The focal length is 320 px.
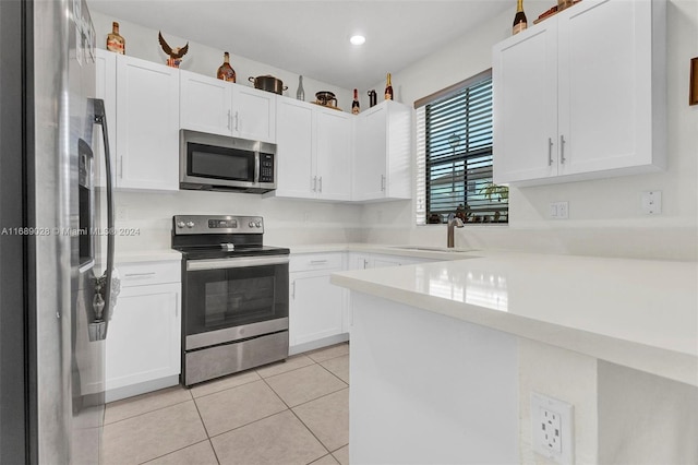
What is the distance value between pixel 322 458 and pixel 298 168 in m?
2.40

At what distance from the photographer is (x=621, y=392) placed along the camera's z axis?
58 cm

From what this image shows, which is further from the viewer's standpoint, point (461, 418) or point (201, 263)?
point (201, 263)

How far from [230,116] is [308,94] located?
1.20 meters

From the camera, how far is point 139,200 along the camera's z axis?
2.62m

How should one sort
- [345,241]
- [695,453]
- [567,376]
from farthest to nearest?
[345,241] → [695,453] → [567,376]

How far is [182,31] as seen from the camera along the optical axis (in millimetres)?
2740

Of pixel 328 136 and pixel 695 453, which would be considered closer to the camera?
pixel 695 453

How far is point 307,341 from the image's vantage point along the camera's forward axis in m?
2.88

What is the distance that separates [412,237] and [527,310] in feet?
8.87

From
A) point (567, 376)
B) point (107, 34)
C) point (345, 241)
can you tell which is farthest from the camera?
point (345, 241)

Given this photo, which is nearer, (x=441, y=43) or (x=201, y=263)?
(x=201, y=263)

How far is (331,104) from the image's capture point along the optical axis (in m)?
3.50

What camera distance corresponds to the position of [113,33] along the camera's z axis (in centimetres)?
238

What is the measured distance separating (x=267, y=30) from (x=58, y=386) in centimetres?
288

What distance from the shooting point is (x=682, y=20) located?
5.33 ft

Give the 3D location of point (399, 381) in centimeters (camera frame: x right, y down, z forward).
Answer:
(16, 46, 98)

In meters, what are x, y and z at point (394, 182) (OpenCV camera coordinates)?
(0.46, -0.51, 3.25)

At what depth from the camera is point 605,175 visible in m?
1.79

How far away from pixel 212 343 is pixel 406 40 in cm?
302

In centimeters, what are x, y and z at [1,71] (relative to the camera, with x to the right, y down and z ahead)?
(-70, -33, 64)

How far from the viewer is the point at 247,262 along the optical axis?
2.52 metres

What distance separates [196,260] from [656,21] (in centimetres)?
296
